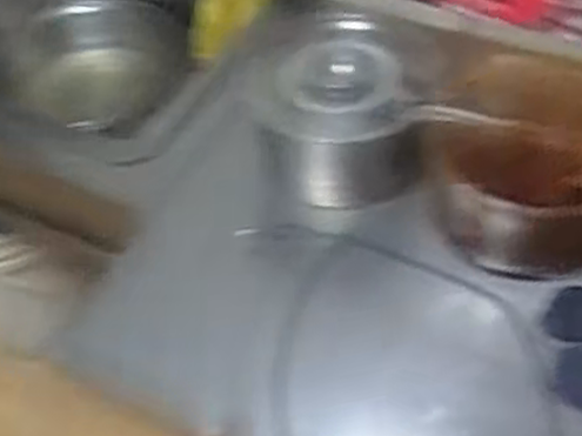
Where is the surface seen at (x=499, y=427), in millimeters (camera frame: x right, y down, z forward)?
(156, 157, 673)

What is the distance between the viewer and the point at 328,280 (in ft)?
2.578

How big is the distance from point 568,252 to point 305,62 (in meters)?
0.304

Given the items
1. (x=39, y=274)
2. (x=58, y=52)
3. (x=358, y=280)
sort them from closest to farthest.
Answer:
(x=358, y=280), (x=58, y=52), (x=39, y=274)

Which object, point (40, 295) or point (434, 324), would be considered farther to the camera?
point (40, 295)

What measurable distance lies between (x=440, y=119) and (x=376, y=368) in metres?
0.217

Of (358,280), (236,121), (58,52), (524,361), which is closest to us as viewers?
(524,361)

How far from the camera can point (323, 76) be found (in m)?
0.810

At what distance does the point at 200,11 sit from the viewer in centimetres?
111.2

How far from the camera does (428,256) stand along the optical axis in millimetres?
799

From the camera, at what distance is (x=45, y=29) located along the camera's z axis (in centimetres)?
140.2

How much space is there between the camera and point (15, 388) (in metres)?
1.785

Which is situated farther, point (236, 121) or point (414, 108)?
point (236, 121)

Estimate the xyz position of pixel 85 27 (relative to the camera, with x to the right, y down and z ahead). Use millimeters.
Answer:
(-333, -308, 1462)

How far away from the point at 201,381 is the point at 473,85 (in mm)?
345

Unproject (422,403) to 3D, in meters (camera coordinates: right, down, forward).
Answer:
(0.102, 0.144, 0.697)

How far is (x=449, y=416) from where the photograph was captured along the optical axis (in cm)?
68.5

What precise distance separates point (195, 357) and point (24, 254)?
33.90 inches

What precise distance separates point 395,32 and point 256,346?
330mm

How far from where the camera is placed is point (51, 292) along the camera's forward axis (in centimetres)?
161.4

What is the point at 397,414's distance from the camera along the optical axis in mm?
691

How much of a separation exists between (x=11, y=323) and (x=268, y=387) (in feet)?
4.643

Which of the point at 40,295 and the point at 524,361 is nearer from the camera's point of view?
the point at 524,361
